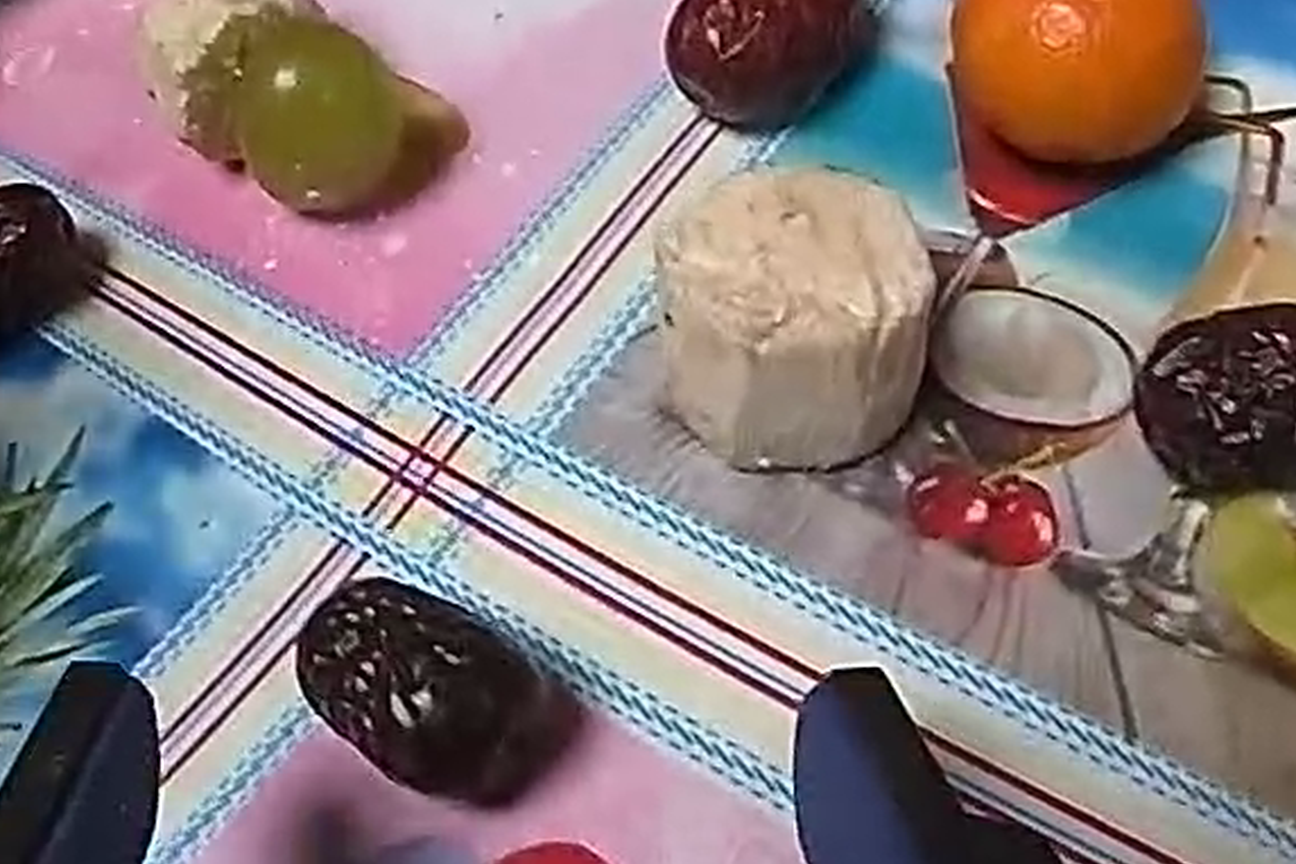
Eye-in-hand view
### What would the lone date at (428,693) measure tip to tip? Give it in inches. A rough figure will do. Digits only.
1

